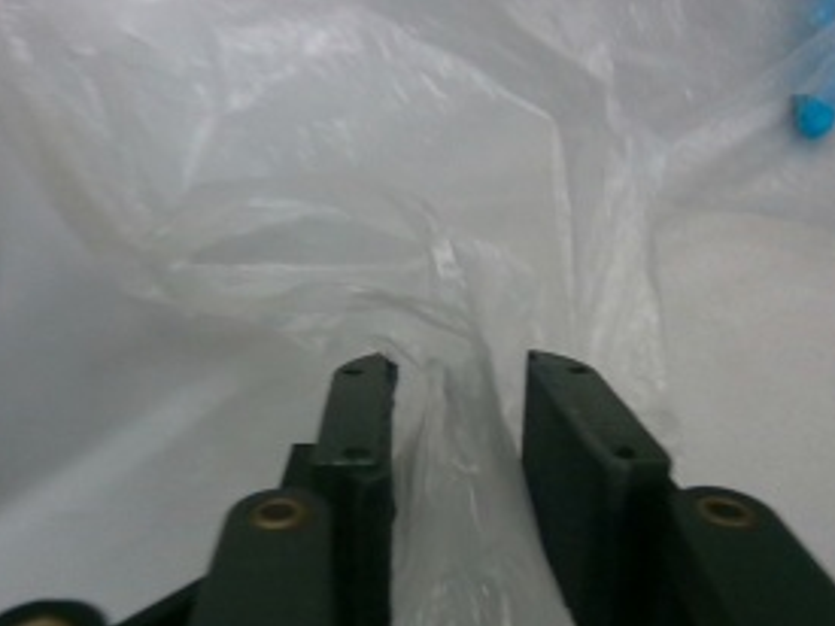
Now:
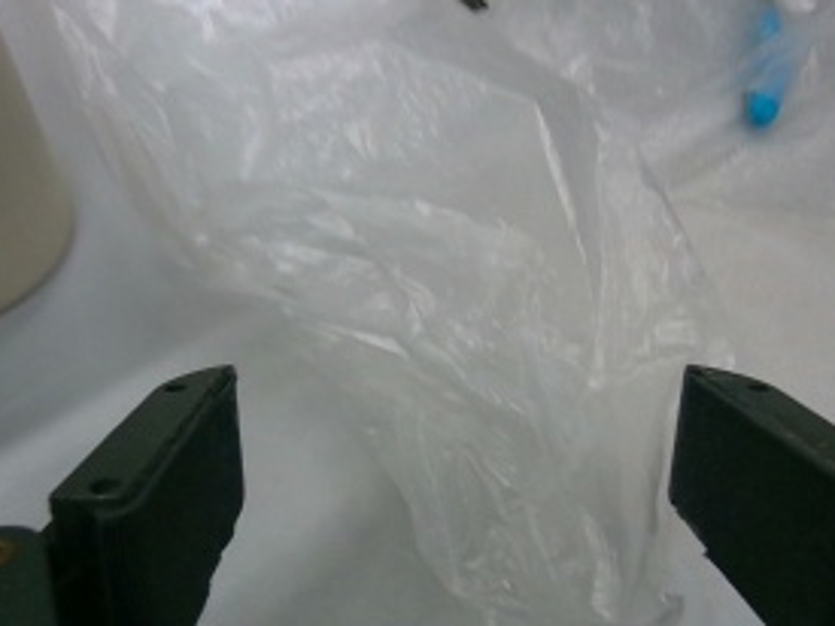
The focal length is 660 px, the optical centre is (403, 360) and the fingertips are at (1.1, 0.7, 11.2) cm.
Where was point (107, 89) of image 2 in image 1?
[16, 54]
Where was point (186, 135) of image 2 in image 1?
[120, 118]
